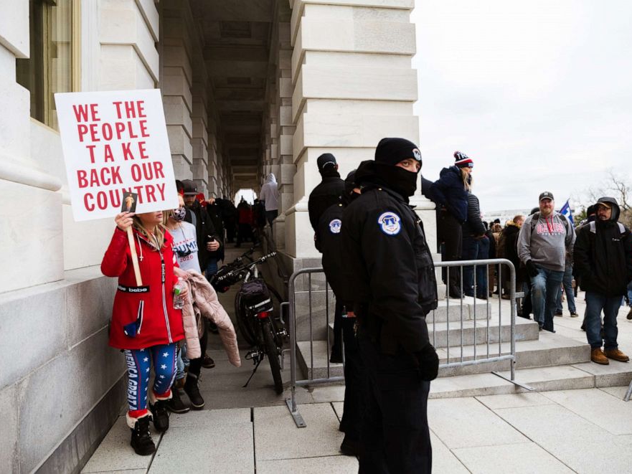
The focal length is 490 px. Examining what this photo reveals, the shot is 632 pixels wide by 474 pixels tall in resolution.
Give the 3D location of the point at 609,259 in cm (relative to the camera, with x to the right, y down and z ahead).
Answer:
(349, 27, 574)

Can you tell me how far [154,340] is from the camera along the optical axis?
11.6 ft

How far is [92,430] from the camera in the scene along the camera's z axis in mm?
3589

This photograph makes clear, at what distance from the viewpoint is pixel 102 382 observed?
3.86 metres

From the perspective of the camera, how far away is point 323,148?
6652 mm

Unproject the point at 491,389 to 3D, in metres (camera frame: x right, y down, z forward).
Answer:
(1.71, 1.49, 4.74)

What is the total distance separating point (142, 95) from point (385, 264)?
2134 mm

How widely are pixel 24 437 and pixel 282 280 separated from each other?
222 inches

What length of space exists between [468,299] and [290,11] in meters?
7.68

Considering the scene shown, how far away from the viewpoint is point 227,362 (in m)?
5.96

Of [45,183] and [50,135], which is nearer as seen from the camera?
[45,183]

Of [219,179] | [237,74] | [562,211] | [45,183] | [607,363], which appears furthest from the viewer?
[219,179]

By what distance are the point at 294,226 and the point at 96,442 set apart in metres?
3.64

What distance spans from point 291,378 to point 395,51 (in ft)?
15.4

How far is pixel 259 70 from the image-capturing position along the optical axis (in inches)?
680

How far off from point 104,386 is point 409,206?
283 centimetres

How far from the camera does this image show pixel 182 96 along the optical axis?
10.6 metres

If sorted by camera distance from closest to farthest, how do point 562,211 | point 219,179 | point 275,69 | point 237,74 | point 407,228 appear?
1. point 407,228
2. point 562,211
3. point 275,69
4. point 237,74
5. point 219,179

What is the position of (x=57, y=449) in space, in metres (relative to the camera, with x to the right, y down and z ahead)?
(-1.54, 1.27, 2.98)

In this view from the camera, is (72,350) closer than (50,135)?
Yes

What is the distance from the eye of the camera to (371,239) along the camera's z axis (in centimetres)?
239

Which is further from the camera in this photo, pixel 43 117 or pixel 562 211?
pixel 562 211

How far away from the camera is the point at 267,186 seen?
12.3 meters
